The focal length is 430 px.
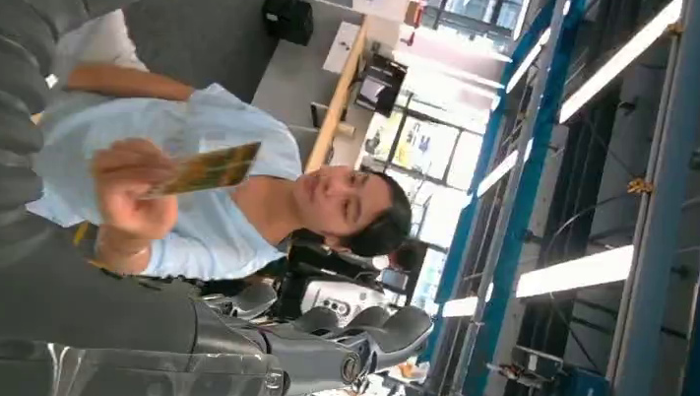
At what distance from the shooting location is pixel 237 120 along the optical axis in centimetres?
87.8

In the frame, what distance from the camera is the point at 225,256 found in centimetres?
81.8

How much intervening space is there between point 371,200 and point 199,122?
1.249 ft

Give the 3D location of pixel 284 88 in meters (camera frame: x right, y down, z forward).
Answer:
(-0.465, -0.765, 2.975)

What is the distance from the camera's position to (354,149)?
120.53 inches

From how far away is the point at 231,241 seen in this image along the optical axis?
822 mm

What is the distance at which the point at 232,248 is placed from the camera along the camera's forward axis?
2.707ft

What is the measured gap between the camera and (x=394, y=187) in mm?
840

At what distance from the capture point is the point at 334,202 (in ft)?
2.65

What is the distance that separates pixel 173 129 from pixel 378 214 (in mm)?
441

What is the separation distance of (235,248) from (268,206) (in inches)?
4.14

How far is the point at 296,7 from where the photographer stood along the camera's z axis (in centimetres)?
287.2

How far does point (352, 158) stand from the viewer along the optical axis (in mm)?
3055

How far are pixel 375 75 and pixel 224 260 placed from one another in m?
2.43

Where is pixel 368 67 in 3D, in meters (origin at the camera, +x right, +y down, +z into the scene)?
(0.125, -0.911, 3.017)

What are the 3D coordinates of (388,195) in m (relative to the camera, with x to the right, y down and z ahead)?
(0.072, -0.004, 0.826)
